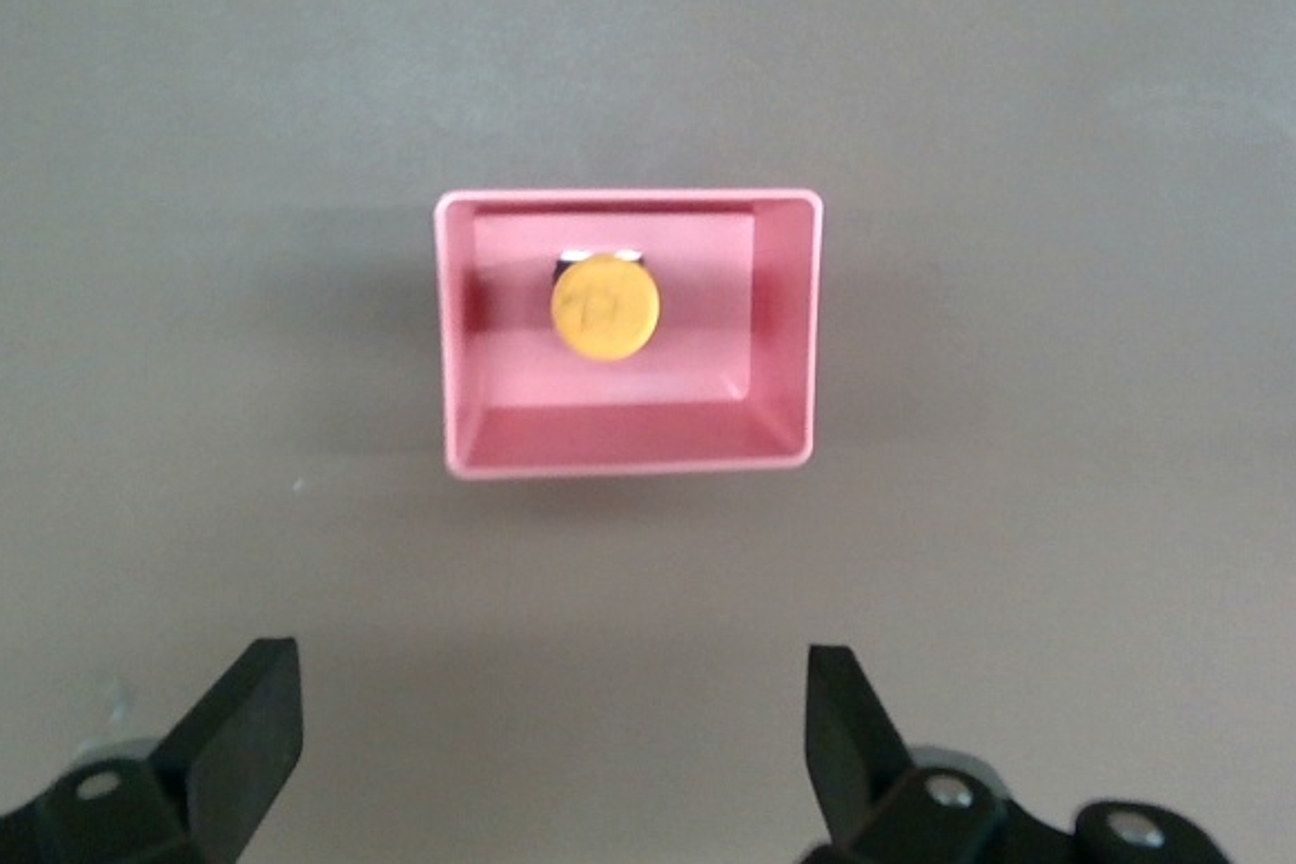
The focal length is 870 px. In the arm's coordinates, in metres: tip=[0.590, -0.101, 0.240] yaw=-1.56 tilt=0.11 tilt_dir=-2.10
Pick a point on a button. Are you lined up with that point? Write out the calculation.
Button: at (606, 312)
Going straight down, the gripper lands at: (539, 393)
Error right in the image ≈ 0.025 m
Error up in the image ≈ 0.048 m
Image right, in the arm's axes = (cos(yaw), sin(yaw)) = (cos(-1.56), sin(-1.56)) = (0.011, -1.000)
Image up, in the arm's axes = (-sin(yaw), cos(yaw)) = (1.000, 0.011)
Move = error right × image right + error up × image up = 0.025 × (0.011, -1.000) + 0.048 × (1.000, 0.011) = (0.048, -0.024) m
Target = tip + move = (0.590, -0.101) + (0.048, -0.024) = (0.638, -0.125) m
Length of the move = √(0.048² + (-0.024)²) = 0.054 m
Lined up (within 0.02 m)? 0.054 ≥ 0.02, so no
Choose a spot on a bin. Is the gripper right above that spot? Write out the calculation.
Bin: at (624, 201)
Going straight down, the gripper lands at: (539, 393)
Error right in the image ≈ 0.035 m
Error up in the image ≈ 0.087 m
Image right, in the arm's axes = (cos(yaw), sin(yaw)) = (cos(-1.56), sin(-1.56)) = (0.011, -1.000)
Image up, in the arm's axes = (-sin(yaw), cos(yaw)) = (1.000, 0.011)
Move = error right × image right + error up × image up = 0.035 × (0.011, -1.000) + 0.087 × (1.000, 0.011) = (0.087, -0.034) m
Target = tip + move = (0.590, -0.101) + (0.087, -0.034) = (0.677, -0.135) m
Length of the move = √(0.087² + (-0.034)²) = 0.093 m
Lined up (within 0.02 m)? 0.093 ≥ 0.02, so no
